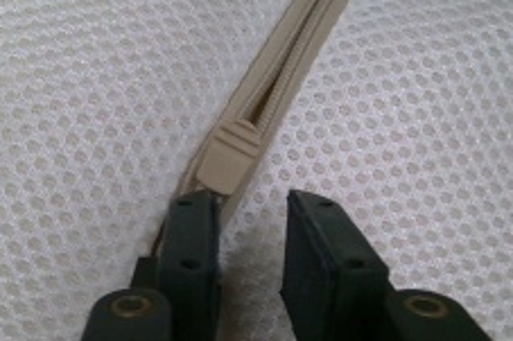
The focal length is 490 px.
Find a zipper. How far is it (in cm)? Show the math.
Position in the image: (236, 145)
Endpoints: (250, 68), (295, 93)
Size in the image = sqrt((295 - 250)^2 + (93 - 68)^2) = 51 px
Physical size ≈ 1.3 cm
Distance = focal length * physical size / size in the image = 490 * 1.3 / 51 = 12.5 cm
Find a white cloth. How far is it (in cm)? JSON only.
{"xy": [3, 93], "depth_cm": 11.6}
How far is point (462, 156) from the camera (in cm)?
11.9
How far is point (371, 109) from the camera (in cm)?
11.9
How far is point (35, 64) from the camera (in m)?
0.118
